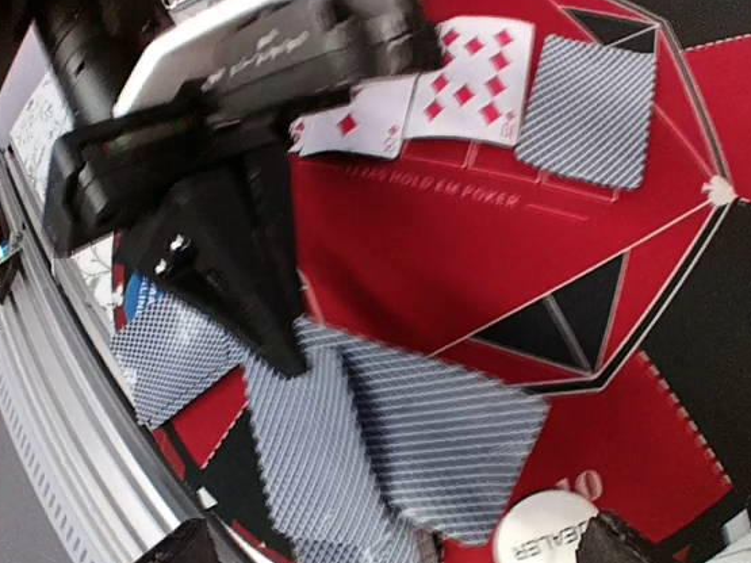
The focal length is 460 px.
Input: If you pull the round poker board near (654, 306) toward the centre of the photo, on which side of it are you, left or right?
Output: left
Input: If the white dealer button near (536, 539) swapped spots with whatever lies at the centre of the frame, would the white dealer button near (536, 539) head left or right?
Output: left
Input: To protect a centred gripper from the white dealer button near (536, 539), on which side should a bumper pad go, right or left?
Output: right
